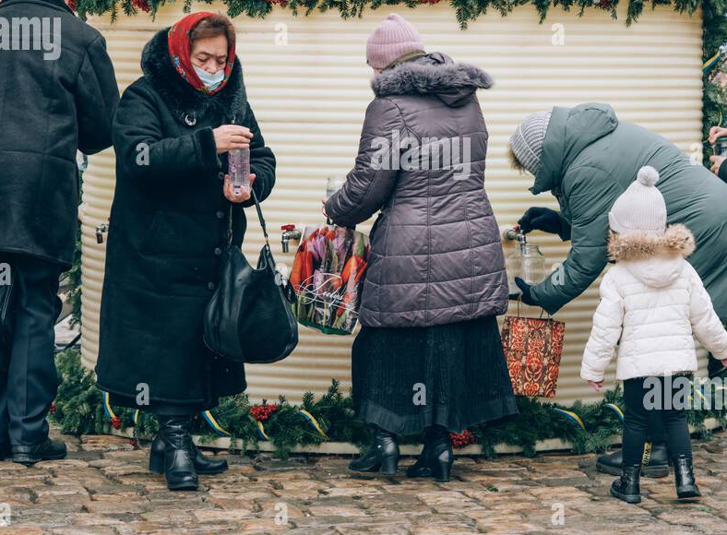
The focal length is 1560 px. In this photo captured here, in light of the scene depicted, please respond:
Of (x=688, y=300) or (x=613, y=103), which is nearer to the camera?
(x=688, y=300)

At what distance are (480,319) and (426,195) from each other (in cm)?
62

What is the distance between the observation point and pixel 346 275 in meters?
7.07

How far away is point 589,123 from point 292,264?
61.5 inches

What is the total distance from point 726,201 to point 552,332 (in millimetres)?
994

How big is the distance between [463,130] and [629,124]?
84 cm

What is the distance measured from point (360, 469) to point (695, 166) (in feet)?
6.79

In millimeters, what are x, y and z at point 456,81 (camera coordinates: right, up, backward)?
(405, 813, -6781)

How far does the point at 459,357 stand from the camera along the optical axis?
22.6 ft

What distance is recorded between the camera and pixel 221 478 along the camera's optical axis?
7.05m

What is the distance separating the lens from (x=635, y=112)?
7.77m

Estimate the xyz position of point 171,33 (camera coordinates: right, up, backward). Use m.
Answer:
(-0.80, 0.98, -6.51)

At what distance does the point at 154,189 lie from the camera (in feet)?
21.8

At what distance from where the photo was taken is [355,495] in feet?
22.0

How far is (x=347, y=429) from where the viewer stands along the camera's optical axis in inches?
295

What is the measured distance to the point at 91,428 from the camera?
795 cm

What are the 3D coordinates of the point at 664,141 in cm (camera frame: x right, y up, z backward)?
(139, 58, -710)

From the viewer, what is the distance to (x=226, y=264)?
6.68 meters

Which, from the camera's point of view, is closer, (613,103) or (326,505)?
(326,505)

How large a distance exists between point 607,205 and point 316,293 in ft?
4.48
